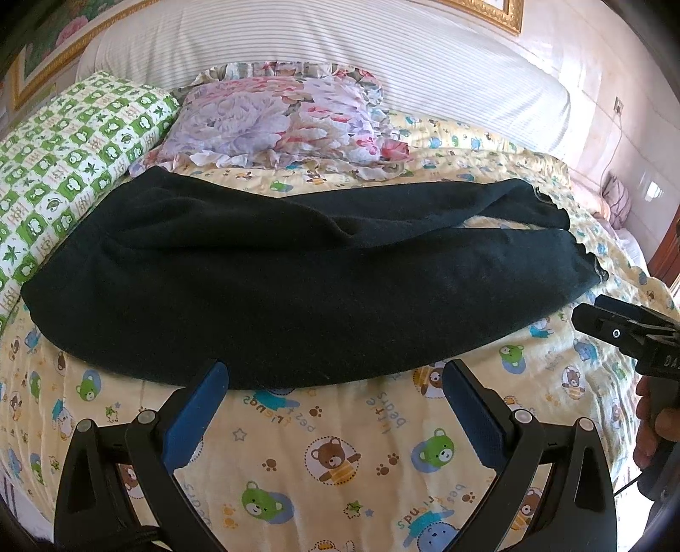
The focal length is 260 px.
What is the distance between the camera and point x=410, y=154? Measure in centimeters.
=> About 39.3 cm.
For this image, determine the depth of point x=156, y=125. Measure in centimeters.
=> About 33.8 cm.
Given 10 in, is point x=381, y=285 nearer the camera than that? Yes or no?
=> Yes.
